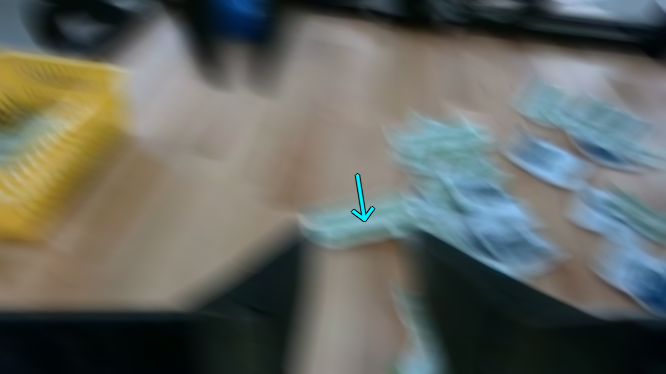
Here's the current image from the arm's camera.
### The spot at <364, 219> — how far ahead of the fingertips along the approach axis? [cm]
14.3

